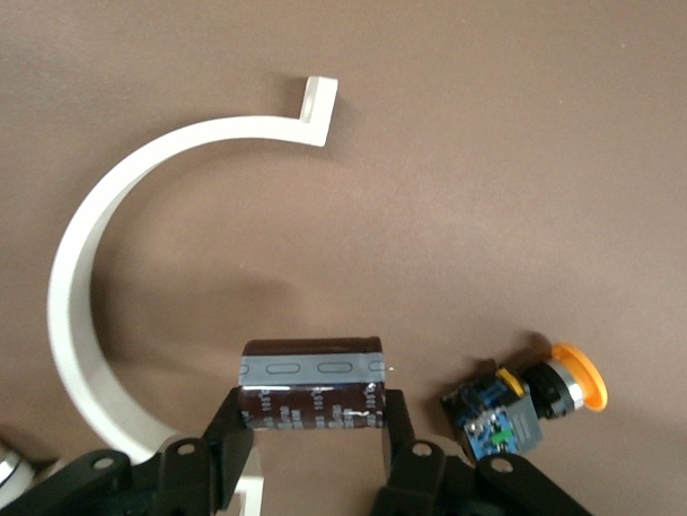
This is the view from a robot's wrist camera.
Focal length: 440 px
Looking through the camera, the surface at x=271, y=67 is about 178 millimeters away.
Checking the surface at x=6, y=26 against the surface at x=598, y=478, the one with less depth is the surface at x=6, y=26.
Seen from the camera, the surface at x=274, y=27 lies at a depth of 175 millimeters.
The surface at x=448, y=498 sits 103 millimeters from the camera.
